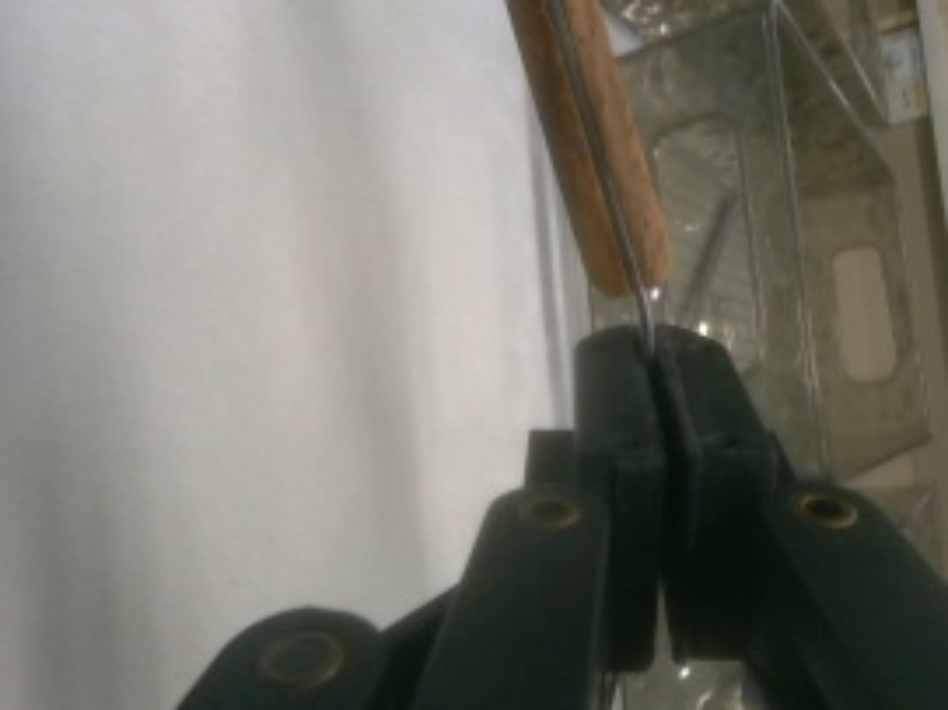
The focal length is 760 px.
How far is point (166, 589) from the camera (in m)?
0.130
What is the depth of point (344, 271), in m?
0.175
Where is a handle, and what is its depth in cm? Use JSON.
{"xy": [596, 145], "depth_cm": 10.0}
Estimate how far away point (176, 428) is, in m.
0.136
